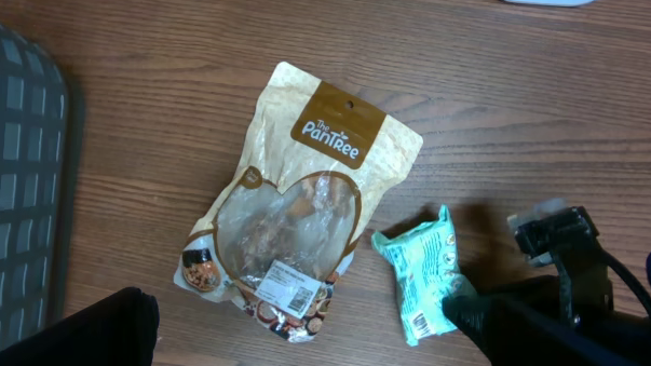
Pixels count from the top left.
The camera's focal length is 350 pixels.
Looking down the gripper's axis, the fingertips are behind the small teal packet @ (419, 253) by 17cm.
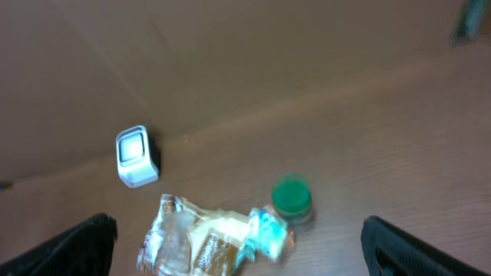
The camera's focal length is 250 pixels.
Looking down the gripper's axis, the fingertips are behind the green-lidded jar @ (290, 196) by 27cm.
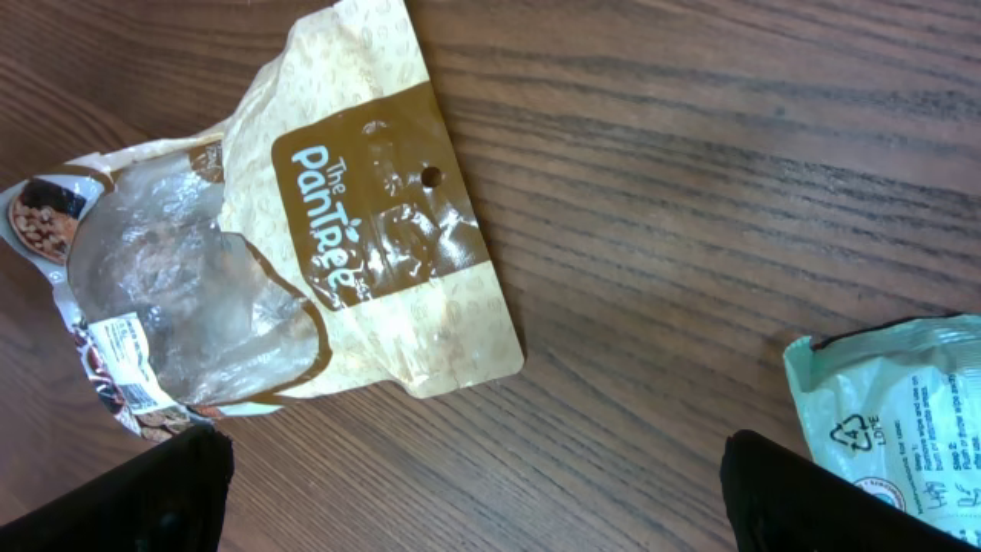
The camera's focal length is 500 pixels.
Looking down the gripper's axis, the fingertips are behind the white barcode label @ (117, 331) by 12cm.
